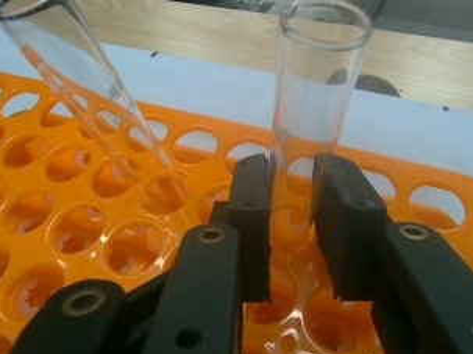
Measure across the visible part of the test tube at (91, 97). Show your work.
Actual size ≈ 1.5 cm
Edge pixels: (73, 113), (119, 76)
Apparent size = sqrt((119 - 73)^2 + (113 - 76)^2) = 59 px
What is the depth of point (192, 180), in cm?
12.4
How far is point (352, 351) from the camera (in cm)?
9.1
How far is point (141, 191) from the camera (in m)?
0.116
